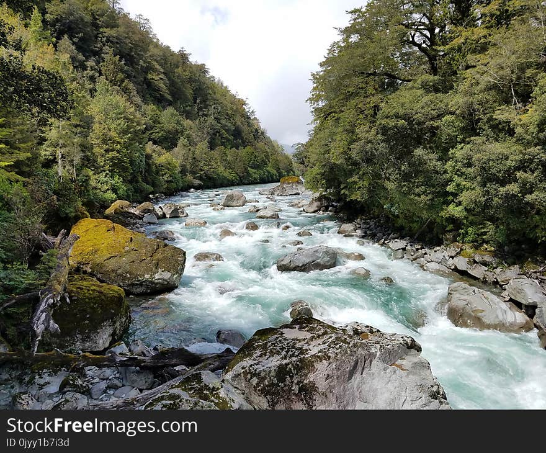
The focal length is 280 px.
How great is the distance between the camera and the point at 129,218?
61.2ft

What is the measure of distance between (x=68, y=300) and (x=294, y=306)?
18.3 feet

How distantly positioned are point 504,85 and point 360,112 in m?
7.95

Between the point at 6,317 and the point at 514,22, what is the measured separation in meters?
18.7

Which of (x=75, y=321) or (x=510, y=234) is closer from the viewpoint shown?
(x=75, y=321)

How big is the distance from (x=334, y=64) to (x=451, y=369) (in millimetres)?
19080

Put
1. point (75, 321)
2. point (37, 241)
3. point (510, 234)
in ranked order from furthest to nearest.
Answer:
point (510, 234), point (37, 241), point (75, 321)

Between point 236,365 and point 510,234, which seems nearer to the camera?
point 236,365

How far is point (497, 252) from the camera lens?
1062 cm

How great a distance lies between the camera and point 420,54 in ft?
57.7

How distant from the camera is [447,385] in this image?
18.0ft

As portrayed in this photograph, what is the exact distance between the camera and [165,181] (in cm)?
3334

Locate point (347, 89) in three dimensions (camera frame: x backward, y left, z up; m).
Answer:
(-17.88, -4.84, 8.86)

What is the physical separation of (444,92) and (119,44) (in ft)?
192

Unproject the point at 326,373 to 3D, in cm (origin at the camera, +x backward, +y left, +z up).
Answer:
(-338, -65, -179)

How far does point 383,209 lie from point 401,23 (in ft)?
34.5

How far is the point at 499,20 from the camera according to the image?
12.8 metres

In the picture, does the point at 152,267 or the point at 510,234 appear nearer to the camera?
the point at 152,267

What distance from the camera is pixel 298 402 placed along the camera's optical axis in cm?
318

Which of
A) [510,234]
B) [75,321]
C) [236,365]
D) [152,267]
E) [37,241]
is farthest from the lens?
[510,234]

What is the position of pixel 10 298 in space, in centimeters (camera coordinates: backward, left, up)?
(-503, 478, -131)

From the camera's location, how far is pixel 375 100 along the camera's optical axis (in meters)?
15.7

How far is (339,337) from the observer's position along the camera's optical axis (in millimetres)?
3949
